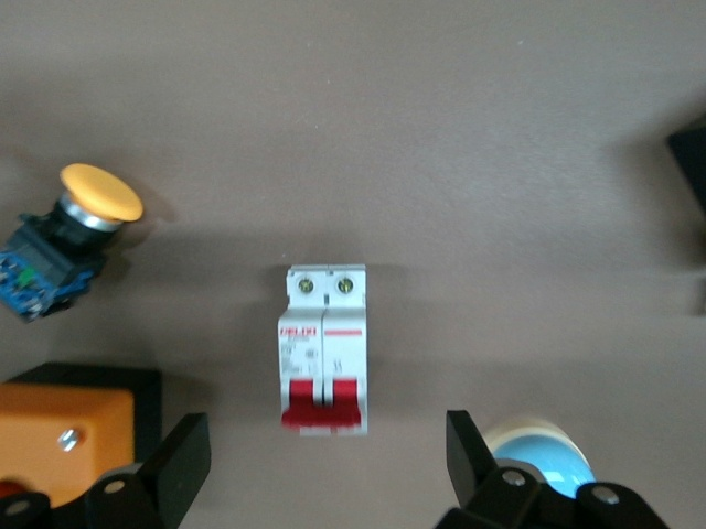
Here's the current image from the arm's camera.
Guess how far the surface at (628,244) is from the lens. ~226 mm
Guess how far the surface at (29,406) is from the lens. ~189 mm
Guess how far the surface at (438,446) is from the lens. ~243 mm
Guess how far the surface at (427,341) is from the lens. ~236 mm
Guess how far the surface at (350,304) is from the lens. ~189 mm
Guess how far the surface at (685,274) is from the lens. ~227 mm
